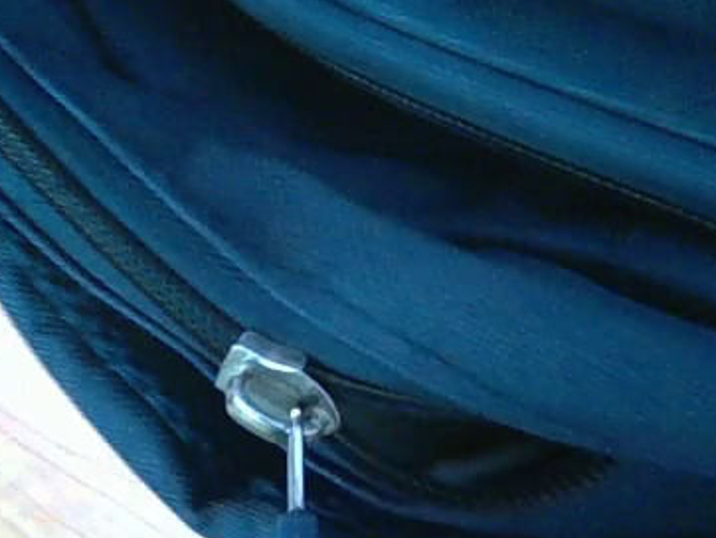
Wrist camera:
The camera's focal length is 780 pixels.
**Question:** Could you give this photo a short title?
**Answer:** Close-up of a blue fabric bag

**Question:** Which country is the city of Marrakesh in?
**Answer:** Marrakesh is in Morocco.

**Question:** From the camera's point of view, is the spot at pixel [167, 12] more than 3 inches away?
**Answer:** Yes

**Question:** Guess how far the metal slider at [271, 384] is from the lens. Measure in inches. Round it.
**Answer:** 4 inches

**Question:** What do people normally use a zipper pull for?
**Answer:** Opening and closing a zipper

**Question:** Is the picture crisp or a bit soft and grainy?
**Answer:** A bit soft and grainy

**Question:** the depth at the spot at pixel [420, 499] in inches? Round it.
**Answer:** 5 inches

